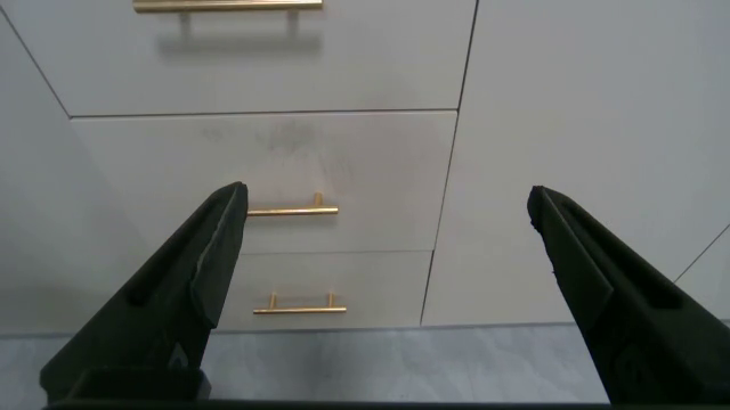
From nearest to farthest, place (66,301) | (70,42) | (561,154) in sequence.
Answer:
(70,42)
(561,154)
(66,301)

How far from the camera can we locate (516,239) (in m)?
0.591

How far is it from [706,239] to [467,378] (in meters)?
0.464

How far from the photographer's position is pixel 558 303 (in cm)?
71.2

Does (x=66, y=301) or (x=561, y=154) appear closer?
(x=561, y=154)

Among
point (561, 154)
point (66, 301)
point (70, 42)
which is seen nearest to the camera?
point (70, 42)

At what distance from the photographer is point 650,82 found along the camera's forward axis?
0.407 m

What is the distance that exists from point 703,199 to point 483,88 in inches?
15.50

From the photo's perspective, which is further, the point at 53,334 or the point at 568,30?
the point at 53,334

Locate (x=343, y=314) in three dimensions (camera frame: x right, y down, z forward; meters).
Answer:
(-0.038, 0.215, 0.717)

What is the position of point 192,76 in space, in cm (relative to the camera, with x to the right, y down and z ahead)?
(-17.2, -12.8, 37.3)

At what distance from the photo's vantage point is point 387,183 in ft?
1.614

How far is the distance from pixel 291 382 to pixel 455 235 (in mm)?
415

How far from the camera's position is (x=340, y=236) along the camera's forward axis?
565 mm

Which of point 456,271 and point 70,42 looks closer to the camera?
point 70,42

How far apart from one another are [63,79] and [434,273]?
0.565m

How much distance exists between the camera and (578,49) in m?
0.379

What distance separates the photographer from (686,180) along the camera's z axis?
1.652 ft

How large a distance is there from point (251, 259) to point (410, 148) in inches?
12.60

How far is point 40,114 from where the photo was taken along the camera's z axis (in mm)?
387

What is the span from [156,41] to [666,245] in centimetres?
76.2

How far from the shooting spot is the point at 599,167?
493 millimetres

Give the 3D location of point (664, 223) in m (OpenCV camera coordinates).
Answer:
(0.458, 0.031, 0.562)
